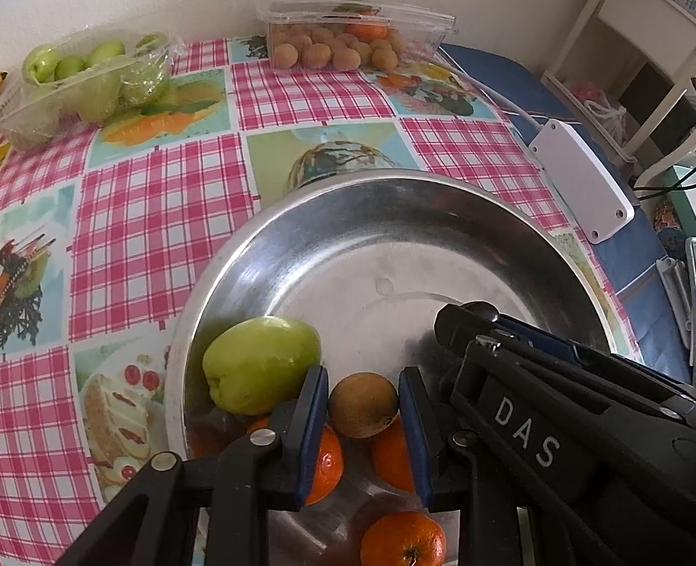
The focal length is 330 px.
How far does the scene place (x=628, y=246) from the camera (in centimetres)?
24.7

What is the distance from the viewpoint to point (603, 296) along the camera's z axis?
20.7 centimetres

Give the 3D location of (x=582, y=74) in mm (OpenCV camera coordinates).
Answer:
(434, -395, 411)

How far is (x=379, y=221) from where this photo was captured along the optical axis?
0.588ft

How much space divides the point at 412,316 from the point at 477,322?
0.155 feet

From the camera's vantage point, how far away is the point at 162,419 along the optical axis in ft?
0.416

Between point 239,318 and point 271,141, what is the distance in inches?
5.10

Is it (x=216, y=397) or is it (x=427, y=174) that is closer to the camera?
(x=216, y=397)

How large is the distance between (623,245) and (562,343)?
23.5 centimetres

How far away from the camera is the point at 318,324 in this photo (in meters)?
0.159

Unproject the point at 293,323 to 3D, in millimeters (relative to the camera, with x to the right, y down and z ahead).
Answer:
(-22, 16, 132)

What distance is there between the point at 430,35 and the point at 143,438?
362 millimetres

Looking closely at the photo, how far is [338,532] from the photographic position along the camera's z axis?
0.117m

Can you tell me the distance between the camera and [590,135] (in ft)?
1.118

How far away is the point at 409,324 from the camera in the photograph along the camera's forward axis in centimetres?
16.9

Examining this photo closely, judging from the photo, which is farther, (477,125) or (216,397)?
(477,125)

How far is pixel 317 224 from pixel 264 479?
0.399 feet

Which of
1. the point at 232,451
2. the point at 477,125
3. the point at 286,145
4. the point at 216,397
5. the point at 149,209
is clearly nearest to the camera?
the point at 232,451

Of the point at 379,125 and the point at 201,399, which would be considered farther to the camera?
the point at 379,125

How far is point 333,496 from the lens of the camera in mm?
125

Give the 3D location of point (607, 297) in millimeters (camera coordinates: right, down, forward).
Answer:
(210, 11, 208)

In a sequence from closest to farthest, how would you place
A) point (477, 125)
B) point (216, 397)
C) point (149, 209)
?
point (216, 397), point (149, 209), point (477, 125)

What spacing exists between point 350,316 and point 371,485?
8.3 cm
